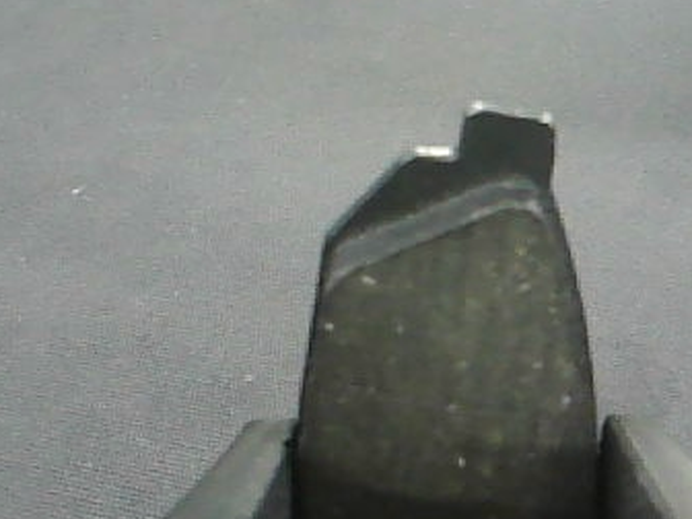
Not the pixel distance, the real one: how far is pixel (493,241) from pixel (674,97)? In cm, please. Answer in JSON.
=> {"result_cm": 57.0}
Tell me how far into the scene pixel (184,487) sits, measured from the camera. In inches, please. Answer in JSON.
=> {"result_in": 16.9}
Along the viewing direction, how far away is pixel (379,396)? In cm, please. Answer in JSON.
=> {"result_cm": 11.7}
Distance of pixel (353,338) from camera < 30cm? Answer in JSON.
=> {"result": true}
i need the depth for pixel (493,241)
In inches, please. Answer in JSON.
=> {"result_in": 4.6}
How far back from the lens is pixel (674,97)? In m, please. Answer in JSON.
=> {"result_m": 0.642}
